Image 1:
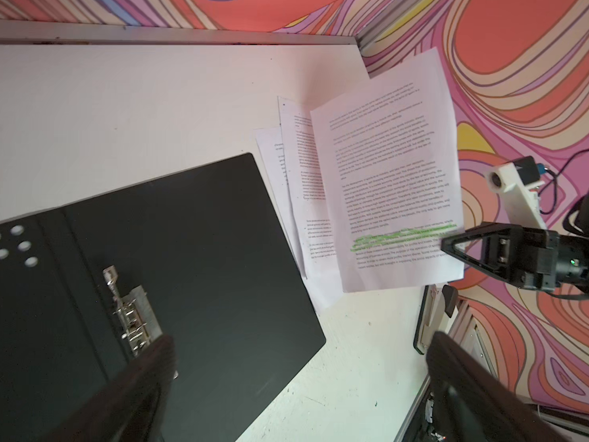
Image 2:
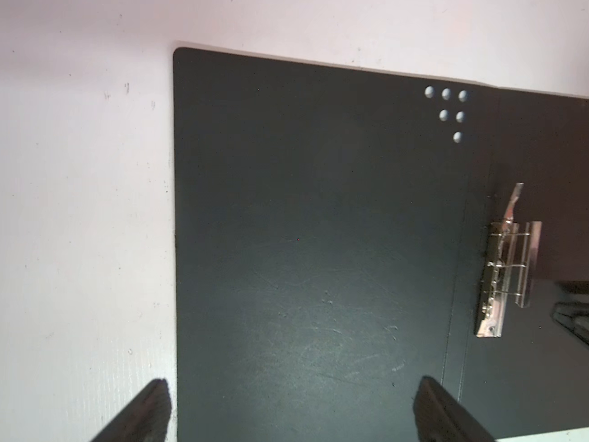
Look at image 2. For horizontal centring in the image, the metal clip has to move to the left.
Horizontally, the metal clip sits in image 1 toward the left.
